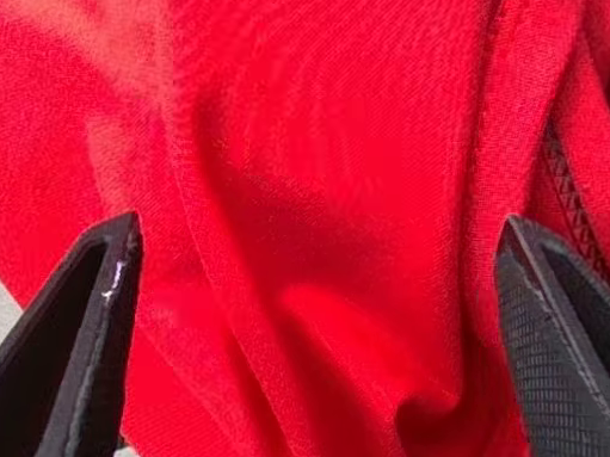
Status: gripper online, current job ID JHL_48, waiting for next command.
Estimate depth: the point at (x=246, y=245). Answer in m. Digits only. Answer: 0.139
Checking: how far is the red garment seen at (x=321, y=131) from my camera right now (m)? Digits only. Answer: 0.136
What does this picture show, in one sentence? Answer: It shows a close-up of wrinkled red cloth between the two dark fingers of a gripper.
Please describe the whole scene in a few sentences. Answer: Bright red fabric with soft folds and creases fills most of the view, and a line of dark zigzag stitching shows on the right. Two dark gripper fingers reach in from the lower left and right edges. A small patch of a pale surface shows at the left edge.
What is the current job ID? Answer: JHL_48
